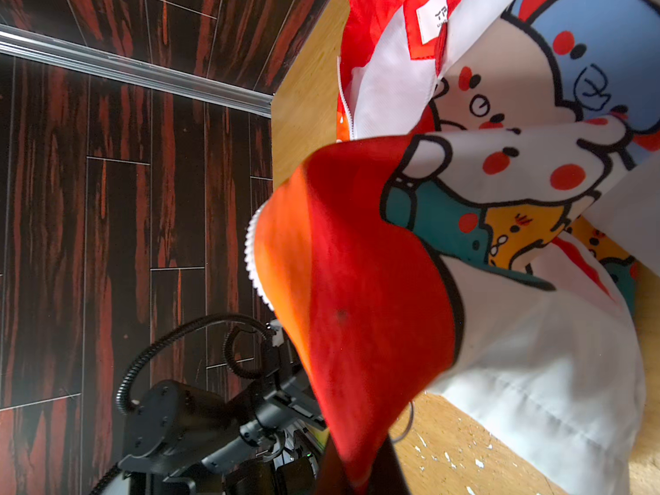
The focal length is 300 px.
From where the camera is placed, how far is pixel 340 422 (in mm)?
71

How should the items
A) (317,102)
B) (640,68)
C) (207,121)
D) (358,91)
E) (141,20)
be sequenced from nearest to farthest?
(640,68) < (358,91) < (317,102) < (141,20) < (207,121)

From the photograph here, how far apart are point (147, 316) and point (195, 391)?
1.628ft

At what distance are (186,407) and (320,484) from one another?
0.868 feet

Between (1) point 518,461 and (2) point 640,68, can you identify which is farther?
(1) point 518,461

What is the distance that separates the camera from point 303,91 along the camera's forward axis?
588 mm

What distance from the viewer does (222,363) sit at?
771 millimetres

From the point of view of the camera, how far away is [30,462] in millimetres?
605

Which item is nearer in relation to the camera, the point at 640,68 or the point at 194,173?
the point at 640,68

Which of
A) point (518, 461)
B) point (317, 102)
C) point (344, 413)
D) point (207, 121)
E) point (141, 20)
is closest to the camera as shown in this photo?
point (344, 413)

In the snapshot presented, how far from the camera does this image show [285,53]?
662 millimetres

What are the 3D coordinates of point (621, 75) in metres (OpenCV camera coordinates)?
(0.113, -0.063, 0.104)

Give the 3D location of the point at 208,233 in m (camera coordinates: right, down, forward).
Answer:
(-0.304, -0.034, 0.778)

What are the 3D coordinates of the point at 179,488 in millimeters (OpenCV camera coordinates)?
(-150, 227, 314)

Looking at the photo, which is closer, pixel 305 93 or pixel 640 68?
pixel 640 68

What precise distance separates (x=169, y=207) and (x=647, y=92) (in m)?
0.815

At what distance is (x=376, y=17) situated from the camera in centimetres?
33.3

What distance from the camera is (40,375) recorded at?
2.034 ft

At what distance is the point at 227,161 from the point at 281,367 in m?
0.656

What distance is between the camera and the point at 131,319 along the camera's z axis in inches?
27.25

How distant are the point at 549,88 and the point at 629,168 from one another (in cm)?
4.3

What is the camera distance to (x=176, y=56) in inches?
26.76

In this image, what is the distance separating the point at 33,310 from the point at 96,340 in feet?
0.382
